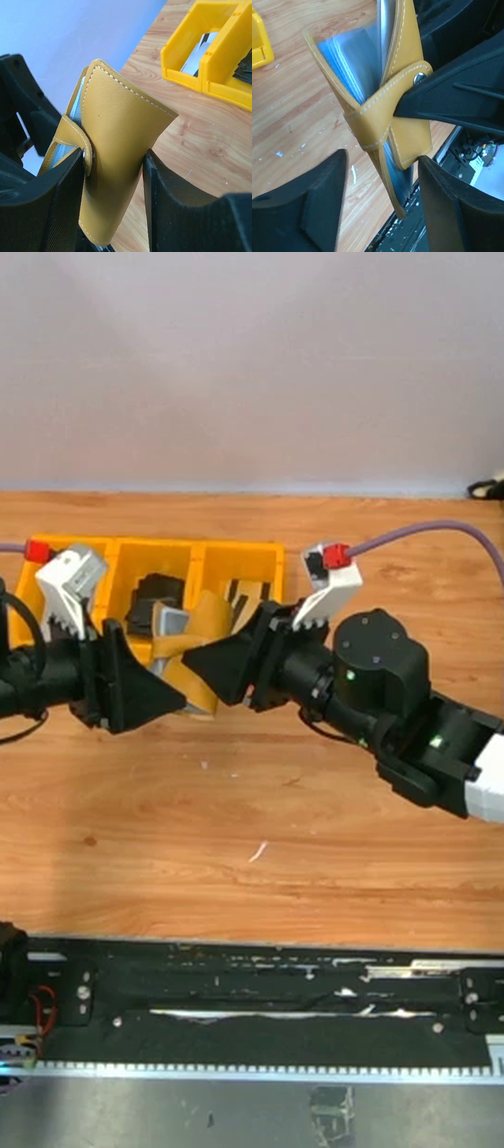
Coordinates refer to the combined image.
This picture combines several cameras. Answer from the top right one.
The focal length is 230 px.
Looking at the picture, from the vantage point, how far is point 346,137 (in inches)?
17.29

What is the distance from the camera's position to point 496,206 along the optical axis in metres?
0.065

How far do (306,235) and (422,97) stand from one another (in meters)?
0.087

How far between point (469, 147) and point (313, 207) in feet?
1.886

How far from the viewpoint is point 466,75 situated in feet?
0.412

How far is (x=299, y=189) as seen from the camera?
0.280 ft

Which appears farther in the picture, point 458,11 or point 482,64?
point 458,11

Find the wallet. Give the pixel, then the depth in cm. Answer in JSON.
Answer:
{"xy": [408, 136], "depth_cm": 13.6}

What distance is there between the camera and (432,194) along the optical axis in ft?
0.344

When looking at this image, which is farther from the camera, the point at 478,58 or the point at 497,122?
the point at 497,122

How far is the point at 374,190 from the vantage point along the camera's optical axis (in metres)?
0.438

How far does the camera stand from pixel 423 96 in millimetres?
125

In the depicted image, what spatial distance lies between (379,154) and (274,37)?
0.401 m

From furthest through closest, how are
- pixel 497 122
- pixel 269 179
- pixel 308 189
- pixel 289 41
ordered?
pixel 289 41, pixel 269 179, pixel 497 122, pixel 308 189

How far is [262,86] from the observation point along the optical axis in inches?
15.25

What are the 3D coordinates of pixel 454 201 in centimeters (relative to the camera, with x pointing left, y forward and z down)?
(-2.5, 7.4, 2.5)

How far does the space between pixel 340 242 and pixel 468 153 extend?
389mm

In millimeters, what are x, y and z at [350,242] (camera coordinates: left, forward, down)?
(48, 390, 202)
